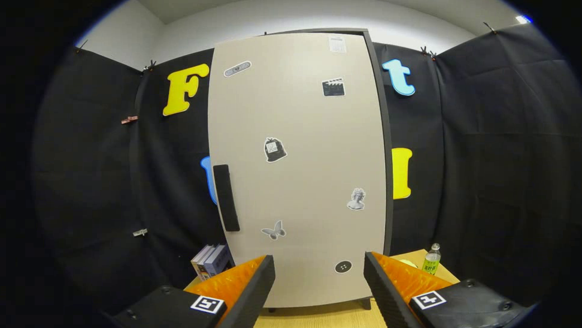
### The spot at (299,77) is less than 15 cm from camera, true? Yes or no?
No.

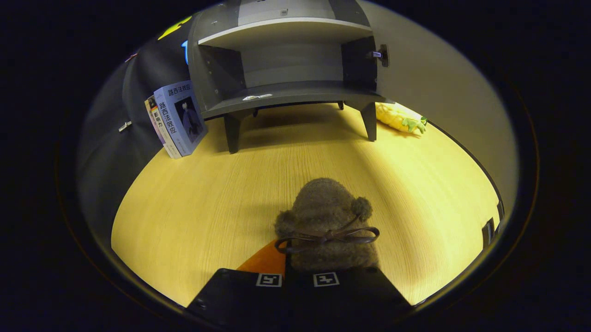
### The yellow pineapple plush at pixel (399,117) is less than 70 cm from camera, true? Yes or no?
Yes.

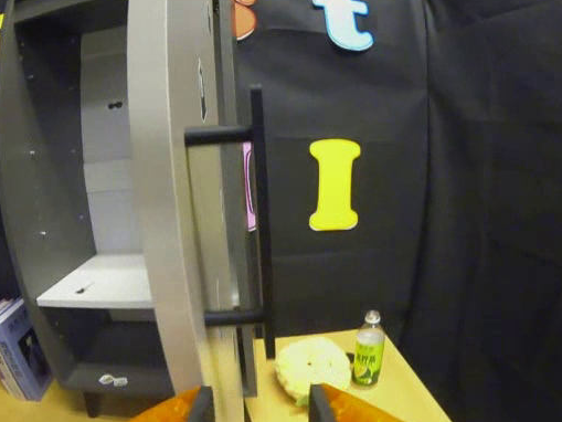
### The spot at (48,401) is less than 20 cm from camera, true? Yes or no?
No.

